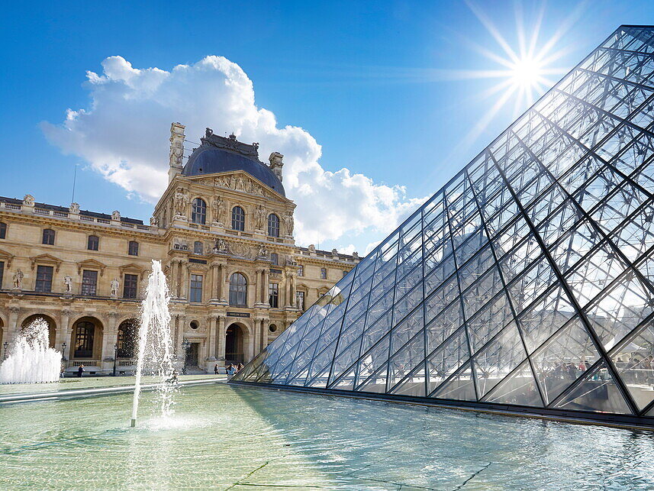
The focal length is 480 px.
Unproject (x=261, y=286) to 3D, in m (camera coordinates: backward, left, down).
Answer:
(-43.73, 5.89, 3.75)

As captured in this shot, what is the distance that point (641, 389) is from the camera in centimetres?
749

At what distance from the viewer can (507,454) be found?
5.69 m

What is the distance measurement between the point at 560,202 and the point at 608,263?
6.74ft

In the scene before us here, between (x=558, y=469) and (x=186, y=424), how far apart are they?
21.8ft

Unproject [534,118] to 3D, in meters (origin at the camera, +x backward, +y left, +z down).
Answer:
(-18.24, -8.16, -4.98)

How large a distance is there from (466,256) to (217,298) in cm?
3086

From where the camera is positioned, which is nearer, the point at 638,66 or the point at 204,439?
the point at 204,439

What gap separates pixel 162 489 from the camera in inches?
183

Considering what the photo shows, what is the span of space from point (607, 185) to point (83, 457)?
11.8 m

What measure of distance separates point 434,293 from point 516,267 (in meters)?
2.39

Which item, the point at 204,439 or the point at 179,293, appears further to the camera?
the point at 179,293

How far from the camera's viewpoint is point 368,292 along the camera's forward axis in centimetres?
1684

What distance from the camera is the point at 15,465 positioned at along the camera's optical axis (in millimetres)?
5805

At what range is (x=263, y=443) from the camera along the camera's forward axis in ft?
22.9

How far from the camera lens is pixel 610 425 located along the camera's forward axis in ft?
23.6

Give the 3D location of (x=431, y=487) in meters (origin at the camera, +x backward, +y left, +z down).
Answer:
(-4.48, -1.00, 2.30)

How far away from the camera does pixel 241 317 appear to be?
4246 cm

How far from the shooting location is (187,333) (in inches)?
1564

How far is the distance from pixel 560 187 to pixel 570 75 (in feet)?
30.9

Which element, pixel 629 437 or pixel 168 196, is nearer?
pixel 629 437

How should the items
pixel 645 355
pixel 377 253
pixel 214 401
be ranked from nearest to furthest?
1. pixel 645 355
2. pixel 214 401
3. pixel 377 253

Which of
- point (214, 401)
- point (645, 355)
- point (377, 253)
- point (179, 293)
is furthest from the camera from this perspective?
point (179, 293)
